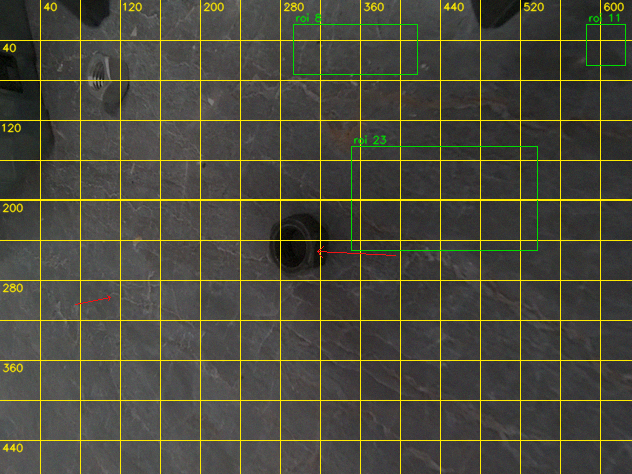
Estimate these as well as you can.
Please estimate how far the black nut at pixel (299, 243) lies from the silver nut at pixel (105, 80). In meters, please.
0.151m
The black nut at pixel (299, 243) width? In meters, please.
0.023m
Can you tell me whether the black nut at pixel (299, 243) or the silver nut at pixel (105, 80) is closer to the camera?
The black nut
